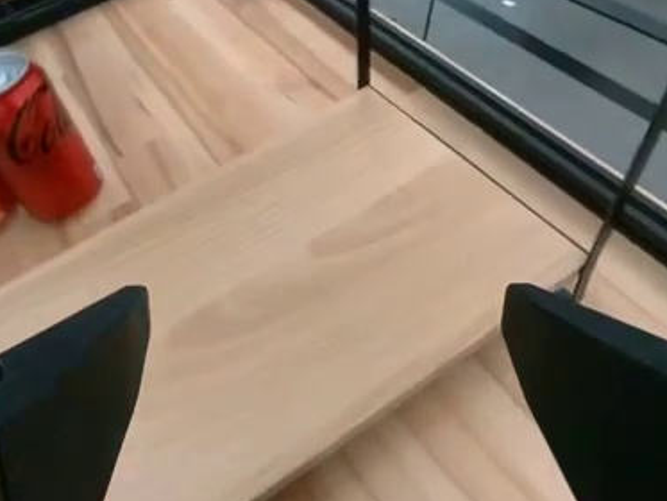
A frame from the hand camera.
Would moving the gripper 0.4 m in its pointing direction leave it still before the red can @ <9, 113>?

no

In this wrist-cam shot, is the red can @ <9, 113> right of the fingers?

no

